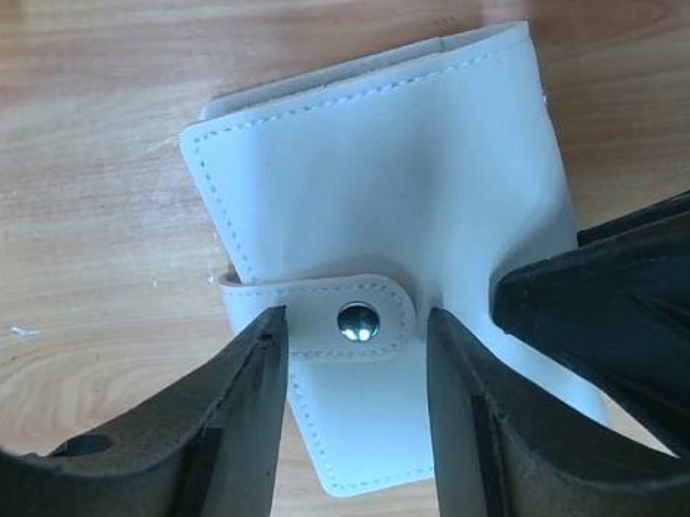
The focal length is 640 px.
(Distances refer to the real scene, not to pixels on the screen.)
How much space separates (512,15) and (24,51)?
113mm

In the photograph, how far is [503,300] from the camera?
0.14 meters

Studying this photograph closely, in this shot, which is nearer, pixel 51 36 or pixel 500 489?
pixel 500 489

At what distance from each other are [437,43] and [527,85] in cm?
2.5

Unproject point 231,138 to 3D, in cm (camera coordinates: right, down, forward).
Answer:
(-2.3, -2.5, 13.3)

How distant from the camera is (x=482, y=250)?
0.457 ft

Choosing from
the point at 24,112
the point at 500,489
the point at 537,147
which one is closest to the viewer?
the point at 500,489

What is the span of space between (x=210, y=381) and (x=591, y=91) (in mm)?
111

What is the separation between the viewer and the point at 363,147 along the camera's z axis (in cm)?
13.1

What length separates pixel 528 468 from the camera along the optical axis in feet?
0.21

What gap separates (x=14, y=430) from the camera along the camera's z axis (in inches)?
7.12

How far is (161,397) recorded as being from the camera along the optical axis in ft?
0.30

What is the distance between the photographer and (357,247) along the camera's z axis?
141mm

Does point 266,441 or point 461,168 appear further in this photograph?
point 461,168

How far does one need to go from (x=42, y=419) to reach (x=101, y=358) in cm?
2.6

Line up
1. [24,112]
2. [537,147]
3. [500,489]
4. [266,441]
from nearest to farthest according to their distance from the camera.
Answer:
[500,489]
[266,441]
[537,147]
[24,112]

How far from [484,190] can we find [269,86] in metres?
0.06

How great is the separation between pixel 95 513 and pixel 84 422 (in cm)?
14.6

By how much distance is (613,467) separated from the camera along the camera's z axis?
0.07m

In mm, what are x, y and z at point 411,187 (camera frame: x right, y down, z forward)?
(14, -15, 135)

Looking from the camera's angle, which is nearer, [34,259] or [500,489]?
[500,489]

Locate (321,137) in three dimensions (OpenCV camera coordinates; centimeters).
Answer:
(-0.5, -2.5, 13.1)

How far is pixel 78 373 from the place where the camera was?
0.17 m
